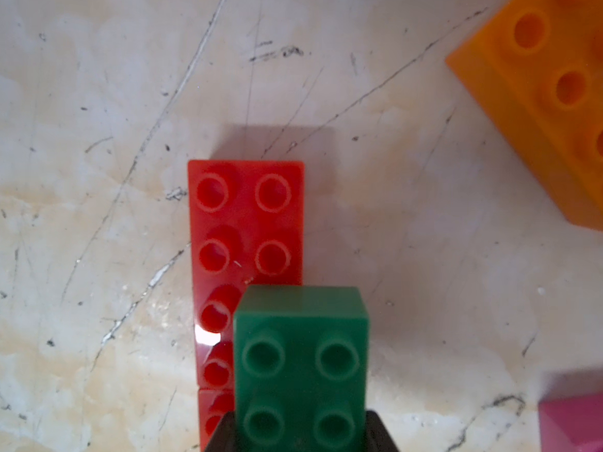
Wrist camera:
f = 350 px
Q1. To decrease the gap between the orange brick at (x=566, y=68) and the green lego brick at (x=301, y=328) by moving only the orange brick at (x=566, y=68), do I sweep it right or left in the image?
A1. Left

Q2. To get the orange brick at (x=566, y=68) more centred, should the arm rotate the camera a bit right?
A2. Yes

